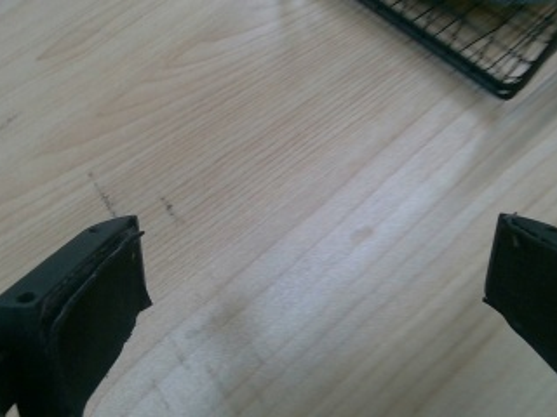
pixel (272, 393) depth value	135 millimeters
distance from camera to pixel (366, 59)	184 millimeters
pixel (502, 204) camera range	153 millimeters
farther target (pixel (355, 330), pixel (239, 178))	Pixel (239, 178)
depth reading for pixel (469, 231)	150 millimeters
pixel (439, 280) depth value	145 millimeters
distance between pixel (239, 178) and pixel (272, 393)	87 millimeters
